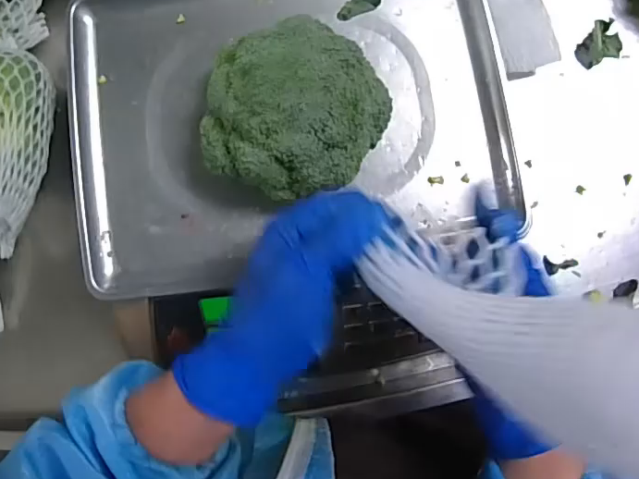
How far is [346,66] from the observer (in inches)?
13.20

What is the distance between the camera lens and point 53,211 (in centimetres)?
54.8

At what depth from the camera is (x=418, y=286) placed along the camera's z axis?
26.7cm

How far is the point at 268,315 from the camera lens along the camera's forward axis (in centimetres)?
28.8

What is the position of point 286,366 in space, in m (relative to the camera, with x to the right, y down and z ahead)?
(-0.017, 0.068, 0.297)

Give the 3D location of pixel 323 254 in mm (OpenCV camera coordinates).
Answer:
(2, 7, 279)

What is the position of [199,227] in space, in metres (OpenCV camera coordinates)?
(-0.089, -0.008, 0.417)

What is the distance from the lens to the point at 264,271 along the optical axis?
0.290 metres

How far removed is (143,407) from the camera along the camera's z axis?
1.035 feet

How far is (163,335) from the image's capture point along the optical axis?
461 mm

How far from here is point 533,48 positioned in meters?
0.505

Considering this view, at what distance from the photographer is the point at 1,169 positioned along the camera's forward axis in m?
0.406
